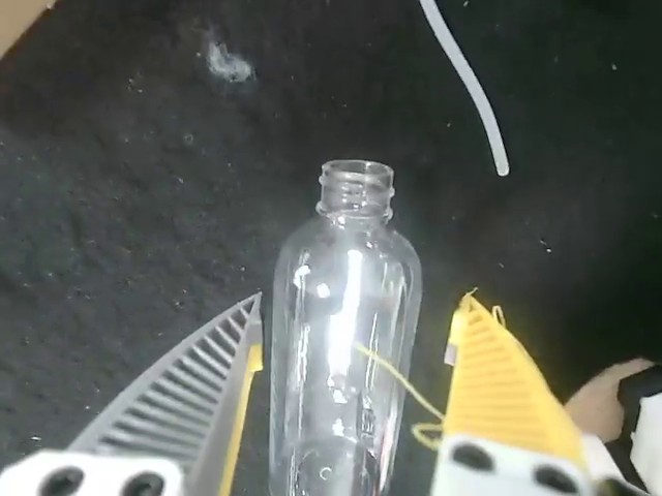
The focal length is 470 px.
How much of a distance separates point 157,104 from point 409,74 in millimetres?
83

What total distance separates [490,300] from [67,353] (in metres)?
0.168

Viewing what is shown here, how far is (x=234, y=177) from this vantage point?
160mm

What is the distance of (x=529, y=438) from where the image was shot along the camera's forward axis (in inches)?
3.27

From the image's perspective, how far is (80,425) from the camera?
0.205 meters

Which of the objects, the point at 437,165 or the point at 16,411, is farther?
the point at 16,411

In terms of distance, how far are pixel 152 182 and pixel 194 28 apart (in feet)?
0.173

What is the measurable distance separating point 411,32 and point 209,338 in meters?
0.104

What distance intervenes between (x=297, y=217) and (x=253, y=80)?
0.153 ft

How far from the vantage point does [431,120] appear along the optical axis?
14.7 centimetres

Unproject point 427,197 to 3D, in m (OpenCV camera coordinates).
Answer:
(0.032, -0.017, 0.154)

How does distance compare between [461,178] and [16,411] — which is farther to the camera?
[16,411]

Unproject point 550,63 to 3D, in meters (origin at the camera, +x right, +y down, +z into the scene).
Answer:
(0.064, -0.055, 0.137)

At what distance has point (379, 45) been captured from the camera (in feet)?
0.464

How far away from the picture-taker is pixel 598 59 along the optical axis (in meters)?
0.135

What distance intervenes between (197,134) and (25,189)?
0.071m

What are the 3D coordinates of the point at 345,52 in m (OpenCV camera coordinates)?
(0.005, -0.061, 0.143)

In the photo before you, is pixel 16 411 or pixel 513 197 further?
pixel 16 411

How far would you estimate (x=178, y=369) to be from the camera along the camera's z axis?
9.9 centimetres

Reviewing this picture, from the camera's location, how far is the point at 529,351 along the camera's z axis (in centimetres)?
16.7

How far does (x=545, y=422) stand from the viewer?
8.7cm
